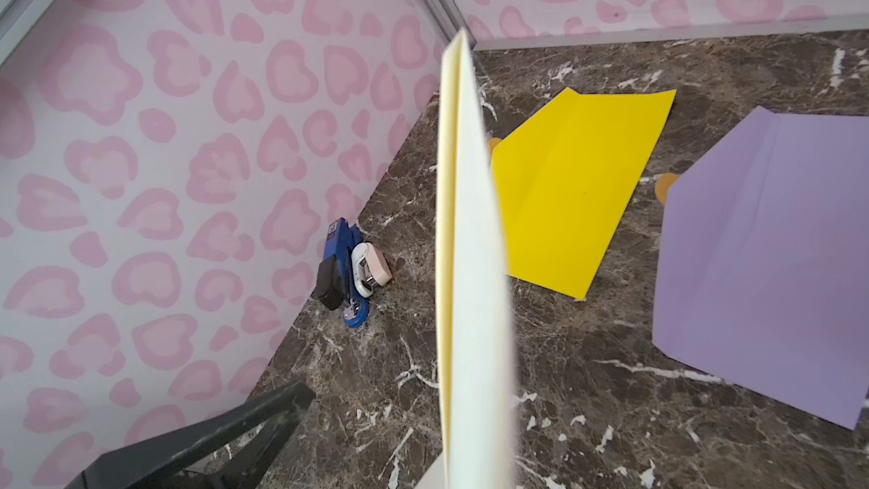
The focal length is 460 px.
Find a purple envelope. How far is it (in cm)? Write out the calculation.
Pixel: (797, 212)
Opposite edges: (736, 383), (830, 116)
Size in the image = sqrt((830 - 736)^2 + (383 - 116)^2) = 283 px
Physical size: about 21.8 cm
Depth = focal length * physical size / size in the image = 460 * 21.8 / 283 = 35.4 cm
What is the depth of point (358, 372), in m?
0.524
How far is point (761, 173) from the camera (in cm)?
37.4
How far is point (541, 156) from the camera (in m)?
0.507
